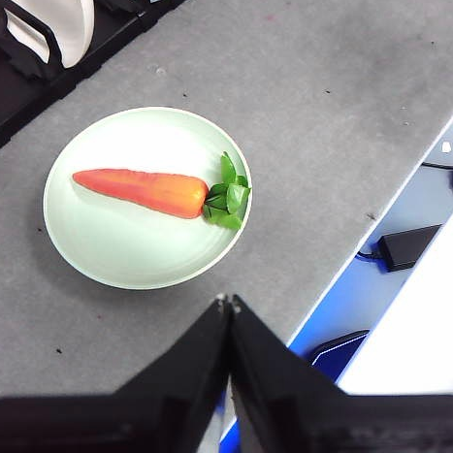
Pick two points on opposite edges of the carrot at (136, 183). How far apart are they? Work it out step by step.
True size ≈ 13.0 cm
Edge pixels: (82, 170), (204, 201)
Apparent size = √((204 − 82)² + (201 − 170)²) = 126 px
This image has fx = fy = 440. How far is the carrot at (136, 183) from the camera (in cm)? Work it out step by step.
Distance from the camera = focal length × true size / apparent size = 440 × 13.0 / 126 = 45.4 cm
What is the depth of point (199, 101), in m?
0.506
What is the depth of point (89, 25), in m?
0.429
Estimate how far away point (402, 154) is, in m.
0.477
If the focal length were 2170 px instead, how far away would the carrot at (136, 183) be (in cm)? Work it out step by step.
Distance from the camera = focal length × true size / apparent size = 2170 × 13.0 / 126 = 223.9 cm
